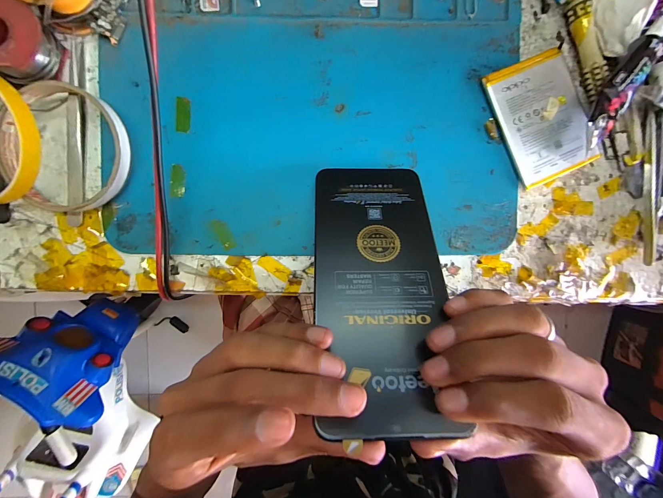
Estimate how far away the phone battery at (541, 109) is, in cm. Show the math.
Opposite edges: (519, 62), (565, 173)
Actual span ≈ 8.8 cm
Span in pixels = √((565 − 519)² + (173 − 62)²) = 120 px
Focal length ≈ 290 px
Depth = focal length × actual span ÷ span in pixels = 290 × 8.8 ÷ 120 = 21.3 cm
